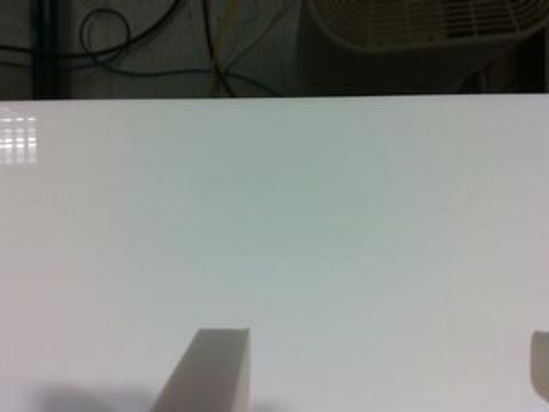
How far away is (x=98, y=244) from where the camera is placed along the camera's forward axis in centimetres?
30.1

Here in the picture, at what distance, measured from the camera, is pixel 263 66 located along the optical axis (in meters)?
1.239

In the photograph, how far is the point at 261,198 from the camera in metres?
0.300

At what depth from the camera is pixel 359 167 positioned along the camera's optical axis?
0.985 ft

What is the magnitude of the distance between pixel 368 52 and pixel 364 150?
52.8 cm

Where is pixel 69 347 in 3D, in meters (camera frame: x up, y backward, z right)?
(-0.081, -0.302, -0.117)

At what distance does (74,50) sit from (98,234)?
1.082m

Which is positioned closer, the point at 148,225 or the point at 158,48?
the point at 148,225

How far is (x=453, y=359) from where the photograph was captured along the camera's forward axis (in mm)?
301

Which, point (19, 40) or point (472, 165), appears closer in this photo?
point (472, 165)

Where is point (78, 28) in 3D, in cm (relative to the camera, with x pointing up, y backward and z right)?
(41.3, -124.3, -46.3)

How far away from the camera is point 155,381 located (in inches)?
11.89

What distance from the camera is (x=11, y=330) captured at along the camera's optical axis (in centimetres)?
30.1

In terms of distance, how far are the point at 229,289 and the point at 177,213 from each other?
5.2cm

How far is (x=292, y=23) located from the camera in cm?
123.5

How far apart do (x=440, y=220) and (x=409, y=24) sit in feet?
1.823

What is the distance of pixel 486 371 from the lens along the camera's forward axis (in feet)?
0.989

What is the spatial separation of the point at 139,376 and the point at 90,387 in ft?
0.094

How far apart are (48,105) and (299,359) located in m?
0.203

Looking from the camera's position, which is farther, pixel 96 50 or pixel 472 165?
pixel 96 50

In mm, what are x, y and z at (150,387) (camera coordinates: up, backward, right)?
(-104, -302, -72)
